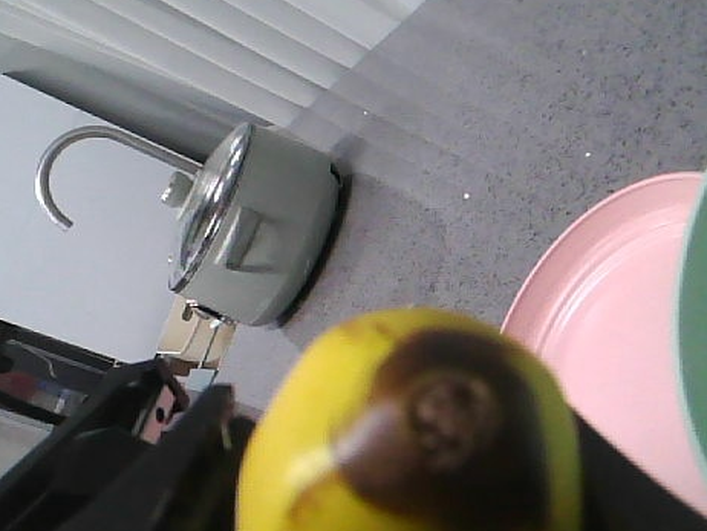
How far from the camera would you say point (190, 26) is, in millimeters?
It's about 1237 millimetres away.

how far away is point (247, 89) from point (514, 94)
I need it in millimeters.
About 872 millimetres, straight-line.

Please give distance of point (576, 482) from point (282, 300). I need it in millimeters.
841 millimetres or so.

